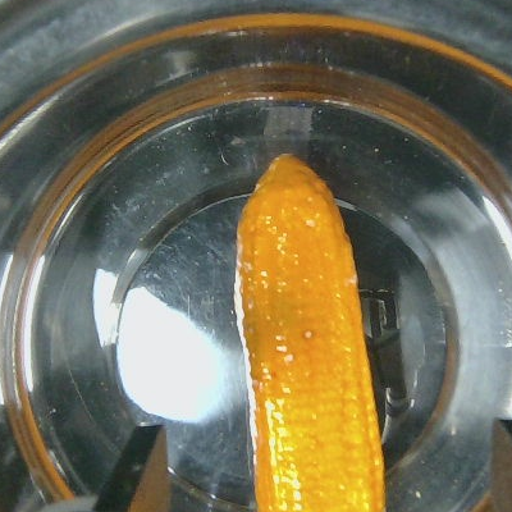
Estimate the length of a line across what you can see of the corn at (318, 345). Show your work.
Physical span ≈ 3.7 cm
Endpoints: (245, 352), (364, 341)
Span in the image = sqrt((364 - 245)^2 + (352 - 341)^2) = 120 px
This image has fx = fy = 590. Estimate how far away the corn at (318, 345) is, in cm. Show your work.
Distance = focal length * physical span / span in the image = 590 * 3.7 / 120 = 18.2 cm
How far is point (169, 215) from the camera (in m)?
0.222
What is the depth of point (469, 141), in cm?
19.1
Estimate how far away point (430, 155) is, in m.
0.207
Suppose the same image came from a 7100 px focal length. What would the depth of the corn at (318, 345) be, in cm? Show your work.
Distance = focal length * physical span / span in the image = 7100 * 3.7 / 120 = 218.9 cm
